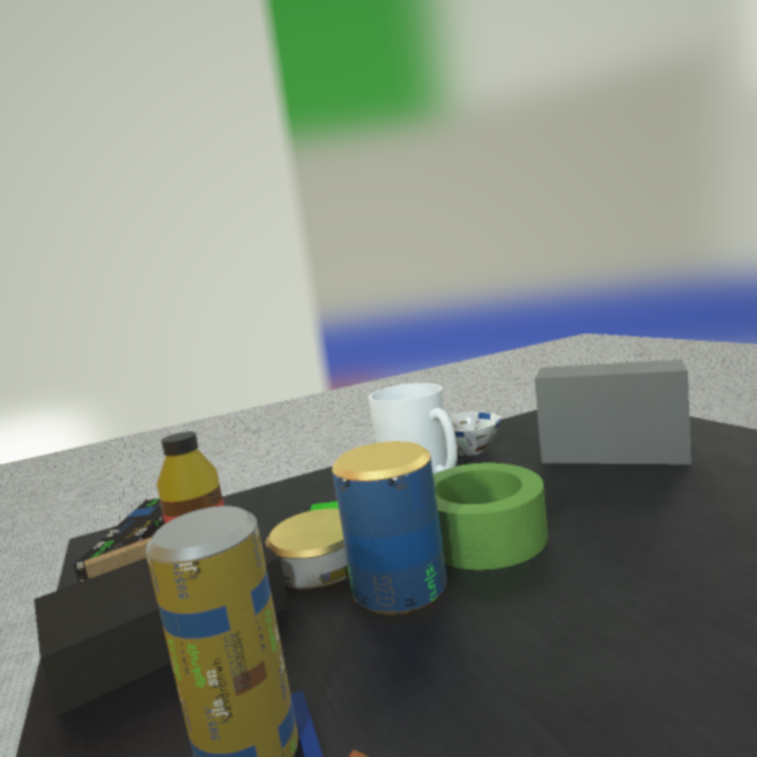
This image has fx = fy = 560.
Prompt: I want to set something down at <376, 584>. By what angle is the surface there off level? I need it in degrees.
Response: approximately 90 degrees

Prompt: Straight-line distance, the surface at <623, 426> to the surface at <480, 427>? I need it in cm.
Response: approximately 16 centimetres

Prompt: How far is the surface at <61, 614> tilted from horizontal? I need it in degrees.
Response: approximately 0 degrees

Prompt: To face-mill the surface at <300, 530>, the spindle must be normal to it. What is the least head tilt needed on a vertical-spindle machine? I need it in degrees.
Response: approximately 0 degrees

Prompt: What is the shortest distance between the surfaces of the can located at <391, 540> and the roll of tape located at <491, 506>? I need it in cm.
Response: approximately 1 centimetre

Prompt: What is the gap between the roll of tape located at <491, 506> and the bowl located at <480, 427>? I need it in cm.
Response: approximately 14 centimetres

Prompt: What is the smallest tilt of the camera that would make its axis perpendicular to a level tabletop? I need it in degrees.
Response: approximately 79 degrees

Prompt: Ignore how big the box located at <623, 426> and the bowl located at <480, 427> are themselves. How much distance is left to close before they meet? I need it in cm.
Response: approximately 5 centimetres

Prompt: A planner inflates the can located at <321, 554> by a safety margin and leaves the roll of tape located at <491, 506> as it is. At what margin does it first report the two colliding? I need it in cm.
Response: approximately 5 centimetres

